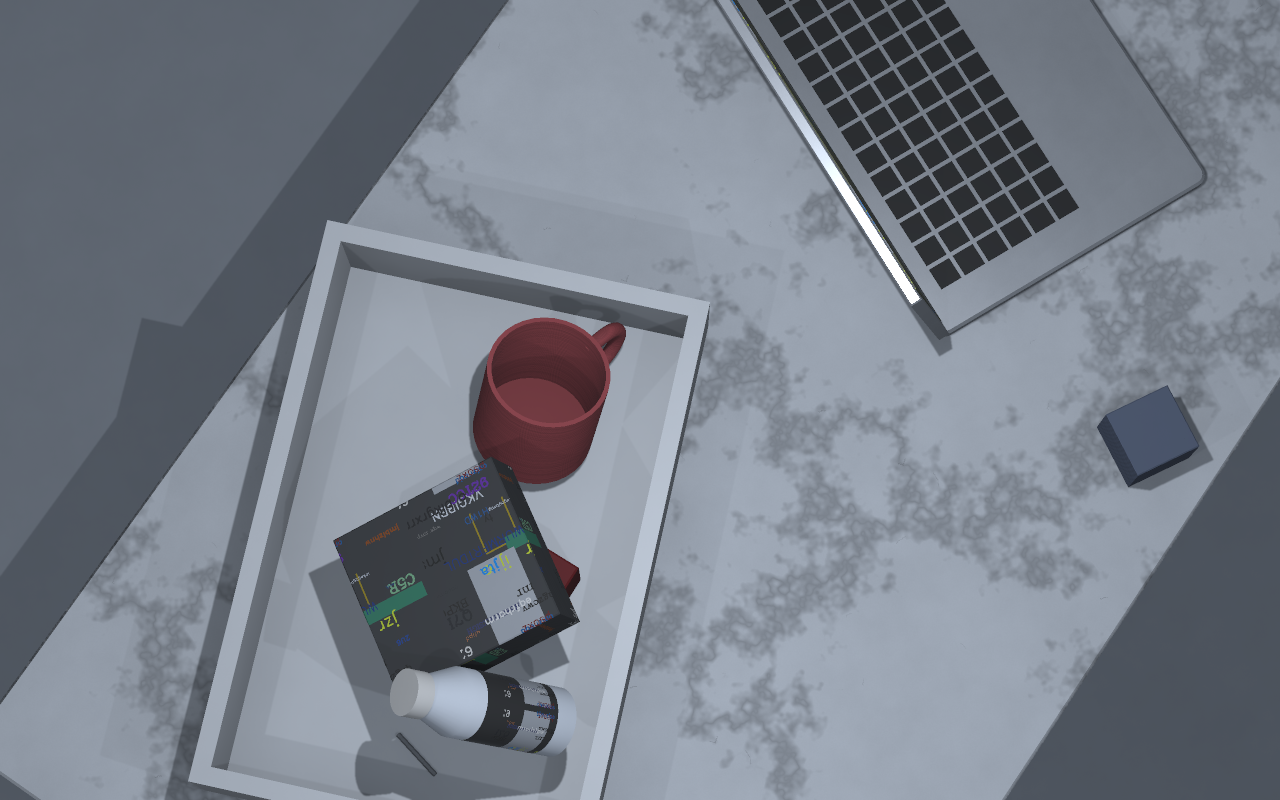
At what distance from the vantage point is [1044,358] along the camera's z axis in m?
2.17

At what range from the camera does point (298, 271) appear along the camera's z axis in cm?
302.8

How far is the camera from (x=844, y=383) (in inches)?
85.14

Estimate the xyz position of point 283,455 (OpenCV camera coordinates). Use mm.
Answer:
(-233, 36, 2078)

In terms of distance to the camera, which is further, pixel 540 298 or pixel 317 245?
pixel 317 245

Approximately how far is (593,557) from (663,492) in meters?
0.09

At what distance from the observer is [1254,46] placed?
7.246 ft

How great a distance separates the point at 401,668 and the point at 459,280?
281mm

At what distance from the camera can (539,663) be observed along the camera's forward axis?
2123mm

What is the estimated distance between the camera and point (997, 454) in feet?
7.06

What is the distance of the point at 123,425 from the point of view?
2999 mm

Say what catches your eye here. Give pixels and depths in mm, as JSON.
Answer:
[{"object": "laptop", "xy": [971, 135], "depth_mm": 2184}]

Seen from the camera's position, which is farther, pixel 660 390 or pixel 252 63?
pixel 252 63

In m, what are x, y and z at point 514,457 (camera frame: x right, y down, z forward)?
(-0.083, 0.038, 2.094)

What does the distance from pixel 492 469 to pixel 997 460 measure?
0.36 metres

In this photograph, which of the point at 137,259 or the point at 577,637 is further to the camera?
the point at 137,259

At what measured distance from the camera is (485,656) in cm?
201.8

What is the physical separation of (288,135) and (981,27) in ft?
3.38
